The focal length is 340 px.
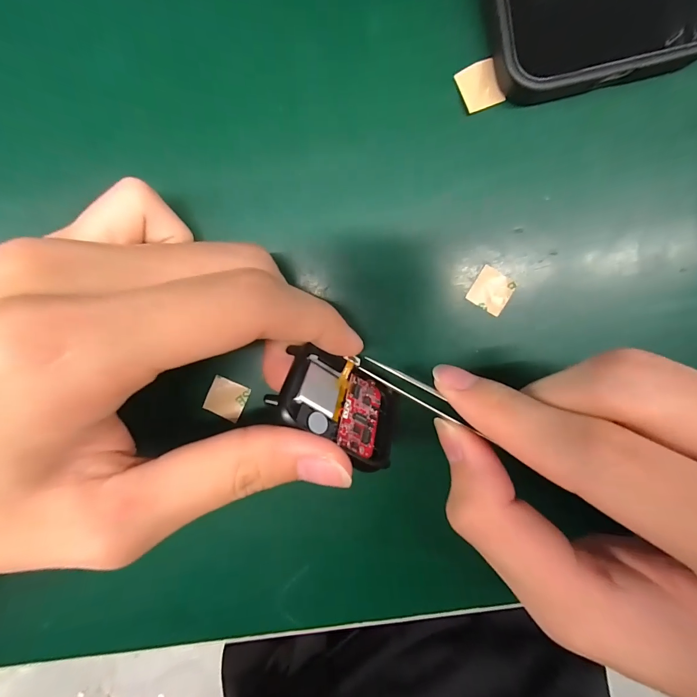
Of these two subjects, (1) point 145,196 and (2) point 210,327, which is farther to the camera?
(1) point 145,196

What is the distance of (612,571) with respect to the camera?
0.310 feet

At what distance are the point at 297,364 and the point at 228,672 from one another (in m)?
0.341

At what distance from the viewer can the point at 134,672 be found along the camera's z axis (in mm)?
1021

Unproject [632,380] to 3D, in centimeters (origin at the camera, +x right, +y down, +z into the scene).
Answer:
(6.9, 0.8, 8.4)

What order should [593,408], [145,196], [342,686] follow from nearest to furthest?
[593,408]
[145,196]
[342,686]

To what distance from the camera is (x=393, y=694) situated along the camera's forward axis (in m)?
0.263

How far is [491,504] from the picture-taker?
0.332 feet

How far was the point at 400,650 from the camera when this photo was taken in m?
0.286

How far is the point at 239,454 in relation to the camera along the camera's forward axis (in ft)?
0.314

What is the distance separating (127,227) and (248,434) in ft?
0.259

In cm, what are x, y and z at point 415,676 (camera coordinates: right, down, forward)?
(5.3, 25.8, 27.0)

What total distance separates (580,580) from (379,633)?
27.7 centimetres

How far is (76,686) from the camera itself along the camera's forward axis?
0.999m

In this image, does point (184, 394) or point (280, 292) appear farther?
point (184, 394)

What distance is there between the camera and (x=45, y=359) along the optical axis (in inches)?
2.55

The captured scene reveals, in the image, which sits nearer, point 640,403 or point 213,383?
point 640,403

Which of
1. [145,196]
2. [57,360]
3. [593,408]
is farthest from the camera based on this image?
[145,196]

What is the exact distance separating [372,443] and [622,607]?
78 millimetres

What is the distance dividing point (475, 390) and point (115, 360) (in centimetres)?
9.8

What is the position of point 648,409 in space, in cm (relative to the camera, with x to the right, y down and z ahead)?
(7.2, 1.5, 8.2)

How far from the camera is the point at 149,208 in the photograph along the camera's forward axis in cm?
11.3

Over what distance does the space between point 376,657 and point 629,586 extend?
0.914ft
